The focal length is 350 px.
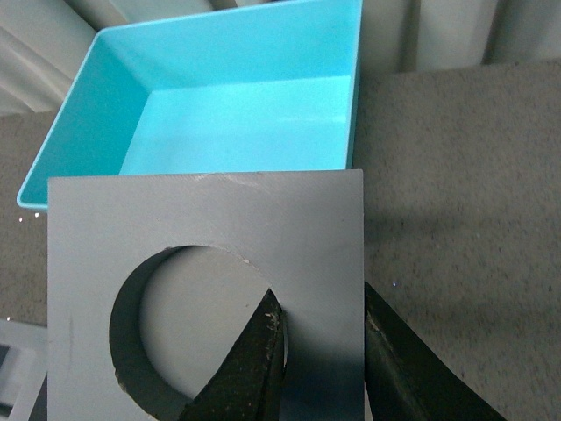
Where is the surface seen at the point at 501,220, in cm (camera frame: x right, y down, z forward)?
(19.5, 0.5, 30.6)

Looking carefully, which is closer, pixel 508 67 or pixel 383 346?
pixel 383 346

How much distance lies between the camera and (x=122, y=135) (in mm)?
459

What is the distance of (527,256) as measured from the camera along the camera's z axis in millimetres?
289

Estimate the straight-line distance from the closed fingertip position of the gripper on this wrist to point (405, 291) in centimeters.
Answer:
23.2

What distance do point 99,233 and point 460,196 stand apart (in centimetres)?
31.6

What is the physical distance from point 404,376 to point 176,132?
0.45 m

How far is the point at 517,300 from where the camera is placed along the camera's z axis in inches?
10.95

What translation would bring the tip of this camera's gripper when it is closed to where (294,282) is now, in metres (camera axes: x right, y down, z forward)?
(-0.005, -0.006, -0.015)

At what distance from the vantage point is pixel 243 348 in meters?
0.07

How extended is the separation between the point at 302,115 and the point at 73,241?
0.35 meters

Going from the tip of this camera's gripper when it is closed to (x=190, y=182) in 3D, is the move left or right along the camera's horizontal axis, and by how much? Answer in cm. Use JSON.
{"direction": "left", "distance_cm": 3.2}

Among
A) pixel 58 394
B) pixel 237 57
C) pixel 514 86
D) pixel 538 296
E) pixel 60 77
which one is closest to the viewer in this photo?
pixel 58 394

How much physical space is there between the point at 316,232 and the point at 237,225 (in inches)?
0.80

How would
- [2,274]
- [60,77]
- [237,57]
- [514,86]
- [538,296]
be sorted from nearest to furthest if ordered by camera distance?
1. [538,296]
2. [514,86]
3. [237,57]
4. [2,274]
5. [60,77]

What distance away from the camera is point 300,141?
0.40 meters

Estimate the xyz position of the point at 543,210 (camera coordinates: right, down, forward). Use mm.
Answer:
(228, -4, 299)

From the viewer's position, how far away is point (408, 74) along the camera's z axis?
397 mm

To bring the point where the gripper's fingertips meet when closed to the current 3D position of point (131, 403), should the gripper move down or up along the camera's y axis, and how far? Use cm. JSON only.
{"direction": "down", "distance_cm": 2.9}

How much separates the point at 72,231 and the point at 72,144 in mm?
352

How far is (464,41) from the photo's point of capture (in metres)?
0.36

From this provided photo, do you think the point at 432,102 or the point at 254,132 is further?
the point at 254,132

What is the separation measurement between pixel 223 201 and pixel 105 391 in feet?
0.20

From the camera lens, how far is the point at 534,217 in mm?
299

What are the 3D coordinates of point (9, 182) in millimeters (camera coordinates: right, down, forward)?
(-411, -48, 521)

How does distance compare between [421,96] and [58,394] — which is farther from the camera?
[421,96]

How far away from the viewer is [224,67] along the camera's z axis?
43.6 centimetres
